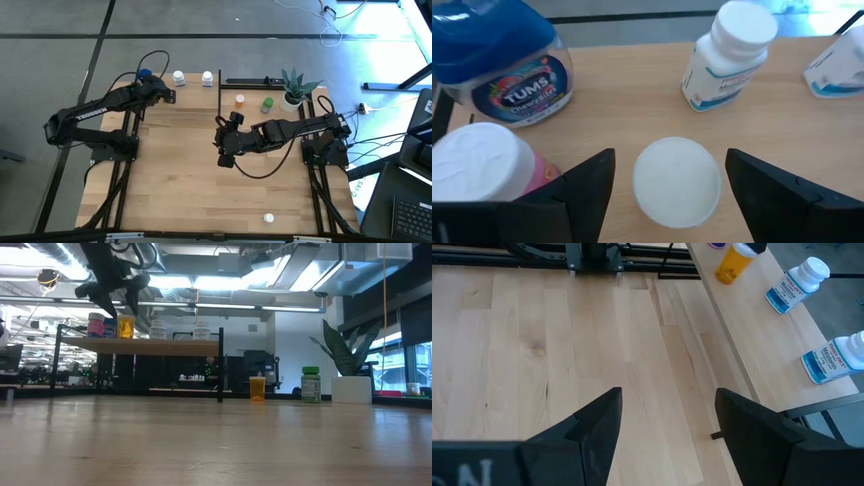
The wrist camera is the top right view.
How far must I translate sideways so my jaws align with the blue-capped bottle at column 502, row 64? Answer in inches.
3.5 to the left
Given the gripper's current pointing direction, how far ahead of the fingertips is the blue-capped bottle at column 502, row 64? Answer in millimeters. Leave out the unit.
25
